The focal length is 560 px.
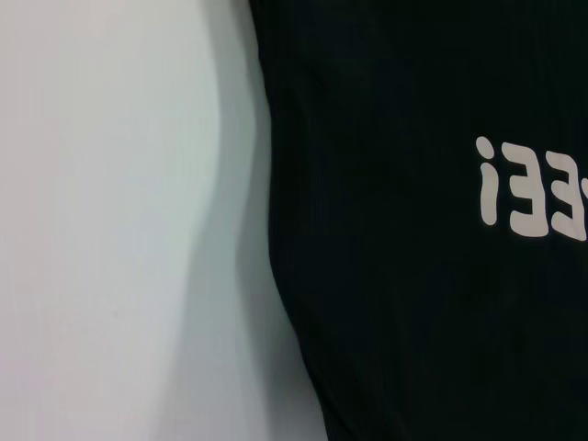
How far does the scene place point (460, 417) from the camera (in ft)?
0.80

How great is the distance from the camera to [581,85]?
0.38 meters

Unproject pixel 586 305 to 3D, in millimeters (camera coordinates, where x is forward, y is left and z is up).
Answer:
(311, -164, -45)

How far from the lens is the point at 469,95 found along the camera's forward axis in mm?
312

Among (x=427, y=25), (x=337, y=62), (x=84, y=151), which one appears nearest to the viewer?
(x=84, y=151)

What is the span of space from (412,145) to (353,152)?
0.127ft

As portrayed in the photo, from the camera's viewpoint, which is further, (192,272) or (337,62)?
(337,62)

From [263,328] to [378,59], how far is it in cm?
14.1

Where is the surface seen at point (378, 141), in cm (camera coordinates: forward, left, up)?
(25.3, -4.1, 3.7)

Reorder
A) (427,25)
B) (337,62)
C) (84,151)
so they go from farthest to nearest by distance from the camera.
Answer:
(427,25), (337,62), (84,151)

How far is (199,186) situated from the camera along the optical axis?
0.21 meters

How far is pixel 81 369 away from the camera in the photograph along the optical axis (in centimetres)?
17.5

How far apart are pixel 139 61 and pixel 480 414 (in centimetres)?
20.6

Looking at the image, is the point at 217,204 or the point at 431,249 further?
the point at 431,249

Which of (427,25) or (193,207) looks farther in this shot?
(427,25)

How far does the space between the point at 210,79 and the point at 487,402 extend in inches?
7.28

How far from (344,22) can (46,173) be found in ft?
0.49

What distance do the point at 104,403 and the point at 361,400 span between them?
94mm

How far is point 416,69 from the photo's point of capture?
291mm

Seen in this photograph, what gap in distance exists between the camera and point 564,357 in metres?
0.28

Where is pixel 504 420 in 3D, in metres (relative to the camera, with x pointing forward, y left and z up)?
(0.256, -0.098, -0.089)

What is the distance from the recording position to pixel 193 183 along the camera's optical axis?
21.1cm

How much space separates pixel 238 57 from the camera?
236mm
